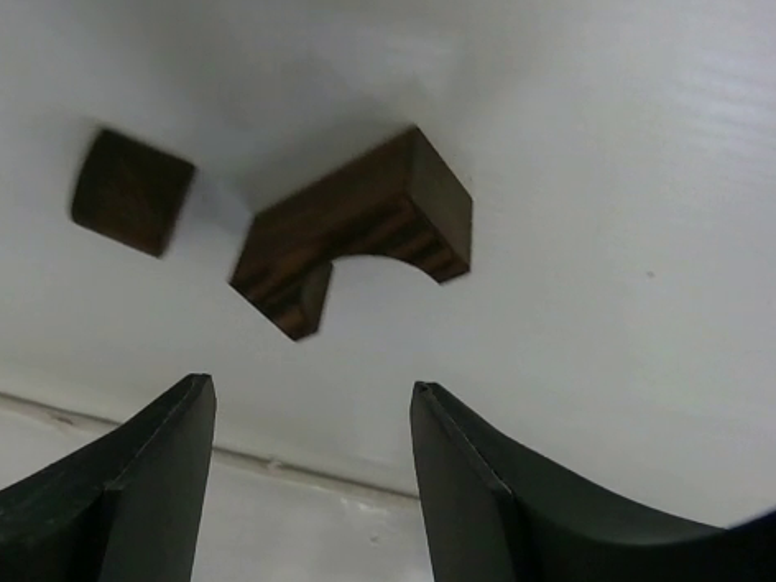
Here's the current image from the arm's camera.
For the small dark brown cube near (130,191) to end up at the dark brown arch block near (357,229), does it shift right or left? right
Is the width of the small dark brown cube near (130,191) over 1 centimetre? yes
